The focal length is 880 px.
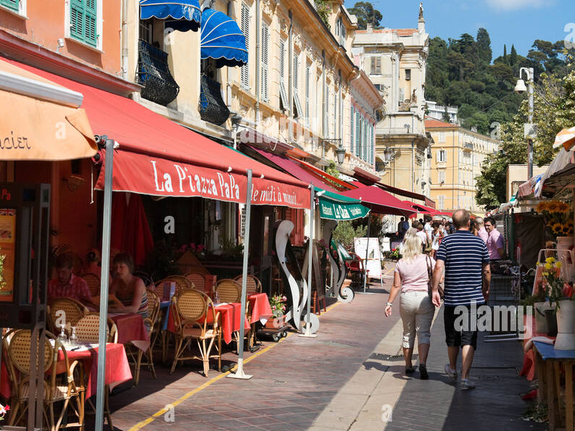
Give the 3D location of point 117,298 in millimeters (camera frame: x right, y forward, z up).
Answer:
(-1868, 9714, -907)

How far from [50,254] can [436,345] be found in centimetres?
615

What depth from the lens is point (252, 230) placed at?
18.4 m

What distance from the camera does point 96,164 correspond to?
26.4ft

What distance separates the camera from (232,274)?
1419 cm

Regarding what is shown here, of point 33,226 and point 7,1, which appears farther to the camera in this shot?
point 7,1

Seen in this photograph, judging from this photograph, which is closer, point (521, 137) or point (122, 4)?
point (122, 4)

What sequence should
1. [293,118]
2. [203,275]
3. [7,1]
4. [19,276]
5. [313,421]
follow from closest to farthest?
[19,276], [313,421], [7,1], [203,275], [293,118]

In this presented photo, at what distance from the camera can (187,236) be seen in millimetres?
17550

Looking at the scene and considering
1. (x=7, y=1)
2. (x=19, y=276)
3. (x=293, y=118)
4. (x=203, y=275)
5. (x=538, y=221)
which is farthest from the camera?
(x=293, y=118)

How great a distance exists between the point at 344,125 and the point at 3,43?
29.6 metres

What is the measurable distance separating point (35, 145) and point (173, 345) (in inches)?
275

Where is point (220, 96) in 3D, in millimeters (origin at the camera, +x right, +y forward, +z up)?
(-1462, 18918, 2577)

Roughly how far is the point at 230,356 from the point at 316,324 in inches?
132

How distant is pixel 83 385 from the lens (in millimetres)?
7030

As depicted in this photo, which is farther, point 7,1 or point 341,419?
point 7,1

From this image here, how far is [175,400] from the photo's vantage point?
29.5 ft

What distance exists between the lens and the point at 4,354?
6.56 m

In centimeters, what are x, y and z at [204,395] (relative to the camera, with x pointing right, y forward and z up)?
(-87, 929, -188)

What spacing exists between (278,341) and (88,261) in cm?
354

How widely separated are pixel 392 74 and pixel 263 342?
62.4 m

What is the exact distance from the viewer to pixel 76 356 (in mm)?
6918

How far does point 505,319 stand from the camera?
16006 millimetres
